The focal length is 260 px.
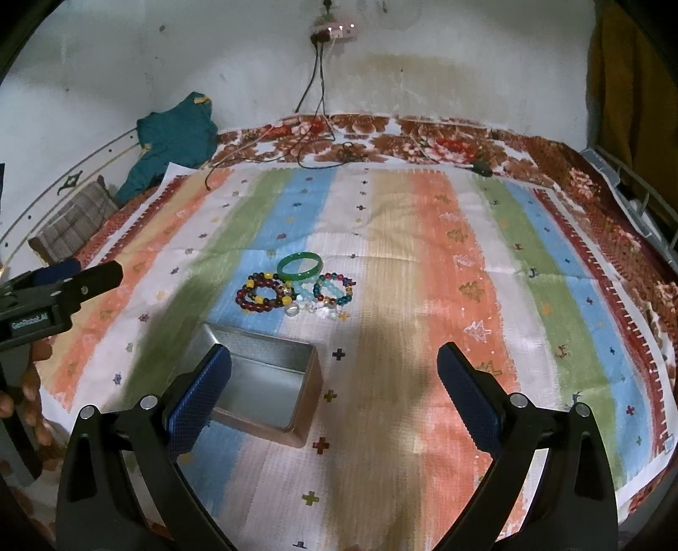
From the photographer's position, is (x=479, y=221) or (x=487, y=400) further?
(x=479, y=221)

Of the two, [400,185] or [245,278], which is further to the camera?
[400,185]

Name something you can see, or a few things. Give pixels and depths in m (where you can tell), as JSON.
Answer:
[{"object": "green bangle", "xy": [300, 264]}, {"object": "striped cloth", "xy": [445, 237], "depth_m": 0.453}, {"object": "multicoloured bead bracelet", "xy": [335, 290]}]

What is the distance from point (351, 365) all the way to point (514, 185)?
2.380ft

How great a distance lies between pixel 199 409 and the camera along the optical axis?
7.5 centimetres

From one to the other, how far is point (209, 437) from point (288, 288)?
24.4 centimetres

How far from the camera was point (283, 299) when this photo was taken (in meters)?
0.37

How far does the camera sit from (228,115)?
3.128 feet

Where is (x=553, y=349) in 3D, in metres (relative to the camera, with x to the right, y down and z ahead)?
(0.310, 0.105, 0.270)

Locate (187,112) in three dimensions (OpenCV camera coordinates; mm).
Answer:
(-685, -748, 866)

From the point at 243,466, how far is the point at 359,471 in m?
0.12

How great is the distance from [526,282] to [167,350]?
1.923 feet

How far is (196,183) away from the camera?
72.3 cm

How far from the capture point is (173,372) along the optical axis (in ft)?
0.93

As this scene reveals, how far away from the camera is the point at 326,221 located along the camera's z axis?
0.51m

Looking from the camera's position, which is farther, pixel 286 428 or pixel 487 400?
pixel 286 428

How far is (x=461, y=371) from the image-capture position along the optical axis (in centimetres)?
8.8

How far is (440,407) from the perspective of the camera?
0.25m
